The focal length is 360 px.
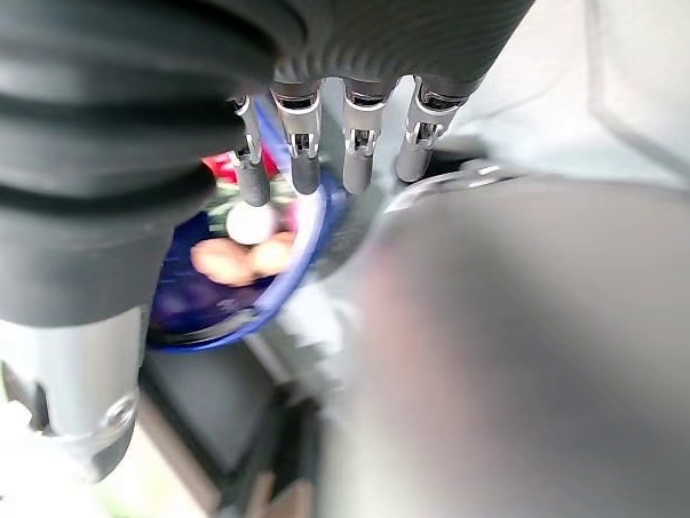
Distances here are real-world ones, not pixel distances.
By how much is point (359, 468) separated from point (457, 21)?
124 millimetres

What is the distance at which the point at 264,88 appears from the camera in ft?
0.21

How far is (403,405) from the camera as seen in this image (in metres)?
0.13

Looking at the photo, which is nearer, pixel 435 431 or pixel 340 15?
pixel 340 15

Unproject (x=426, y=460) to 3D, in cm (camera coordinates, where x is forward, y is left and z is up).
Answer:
(11.4, -2.5, -6.3)

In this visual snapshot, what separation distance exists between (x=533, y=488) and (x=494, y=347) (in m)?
0.06

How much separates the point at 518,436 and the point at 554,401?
1.8cm

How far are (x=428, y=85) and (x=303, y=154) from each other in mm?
56

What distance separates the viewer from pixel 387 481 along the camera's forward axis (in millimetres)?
111

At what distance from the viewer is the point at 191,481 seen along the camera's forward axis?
1.229 ft

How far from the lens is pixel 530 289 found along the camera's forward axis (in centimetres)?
16.8

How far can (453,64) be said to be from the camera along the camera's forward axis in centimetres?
9.3

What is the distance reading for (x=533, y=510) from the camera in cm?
9.5

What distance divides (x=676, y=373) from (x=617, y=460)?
4.3 centimetres

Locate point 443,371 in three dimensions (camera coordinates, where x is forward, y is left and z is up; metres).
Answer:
(0.143, -0.038, -0.044)

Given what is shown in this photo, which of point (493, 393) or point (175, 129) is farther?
point (493, 393)

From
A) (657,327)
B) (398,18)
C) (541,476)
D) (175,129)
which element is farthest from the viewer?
(657,327)

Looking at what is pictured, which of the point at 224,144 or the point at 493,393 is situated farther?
the point at 493,393

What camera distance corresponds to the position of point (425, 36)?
7.9cm

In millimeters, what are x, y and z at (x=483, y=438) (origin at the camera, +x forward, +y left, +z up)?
(116, -44, -57)

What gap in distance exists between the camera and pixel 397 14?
7.1 centimetres

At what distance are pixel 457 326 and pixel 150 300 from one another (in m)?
0.13

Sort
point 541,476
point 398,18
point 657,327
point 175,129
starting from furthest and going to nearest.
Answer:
1. point 657,327
2. point 541,476
3. point 398,18
4. point 175,129
